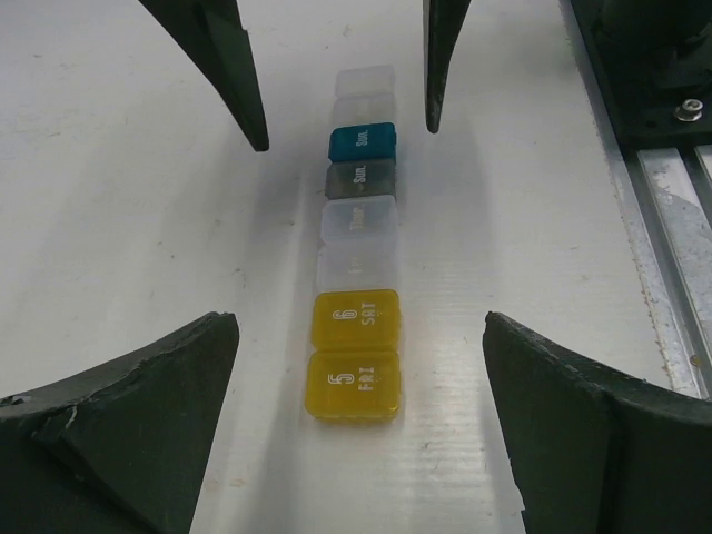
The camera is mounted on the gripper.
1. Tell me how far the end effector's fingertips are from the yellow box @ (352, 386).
4.6 cm
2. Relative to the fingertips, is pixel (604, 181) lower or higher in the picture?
higher
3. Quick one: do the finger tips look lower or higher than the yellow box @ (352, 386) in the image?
higher
